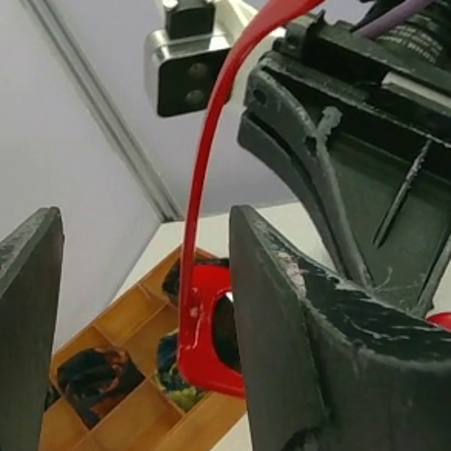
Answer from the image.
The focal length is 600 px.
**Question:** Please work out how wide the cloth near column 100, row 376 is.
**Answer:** Approximately 8.1 cm

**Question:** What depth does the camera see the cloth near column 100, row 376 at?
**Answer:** Approximately 68.4 cm

